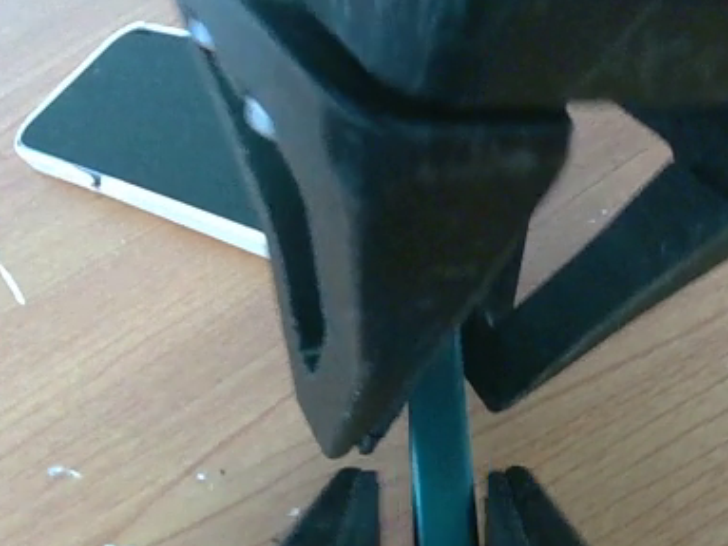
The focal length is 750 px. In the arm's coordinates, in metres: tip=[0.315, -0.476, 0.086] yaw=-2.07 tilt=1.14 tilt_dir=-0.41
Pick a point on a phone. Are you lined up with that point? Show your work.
Phone: at (130, 130)
Where the gripper would land, going straight down: (442, 534)
Error right in the picture ≈ -0.121 m
Error up in the picture ≈ 0.168 m
Picture right, in the arm's axes = (cos(yaw), sin(yaw)) = (cos(-2.07), sin(-2.07)) = (-0.479, -0.878)
Picture up, in the arm's axes = (-sin(yaw), cos(yaw)) = (0.878, -0.479)
Move = error right · picture right + error up · picture up = -0.121 · (-0.479, -0.878) + 0.168 · (0.878, -0.479) = (0.205, 0.026) m
Goal = tip + move = (0.315, -0.476) + (0.205, 0.026) = (0.520, -0.450) m
Length of the move = √(0.205² + 0.026²) = 0.207 m
Lined up (within 0.02 m)? 0.207 ≥ 0.02, so no
